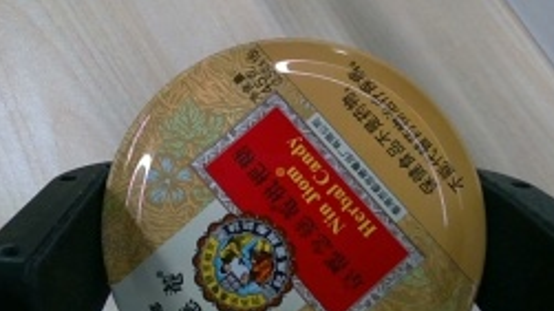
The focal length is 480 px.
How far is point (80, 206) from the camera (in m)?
0.081
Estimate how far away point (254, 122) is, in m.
0.081
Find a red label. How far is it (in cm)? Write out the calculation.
Pixel: (272, 173)
Opposite edges: (238, 137), (372, 286)
Size in the image = √((372 - 238)² + (286 - 137)²) = 200 px
Real size ≈ 3.4 cm
Distance = focal length × real size / size in the image = 480 × 3.4 / 200 = 8.2 cm
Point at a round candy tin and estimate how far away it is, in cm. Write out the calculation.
Pixel: (294, 221)
Opposite edges: (104, 229), (484, 229)
Size in the image = 484 - 104 = 380 px
Real size ≈ 6.6 cm
Distance = focal length × real size / size in the image = 480 × 6.6 / 380 = 8.3 cm
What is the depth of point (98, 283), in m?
0.087
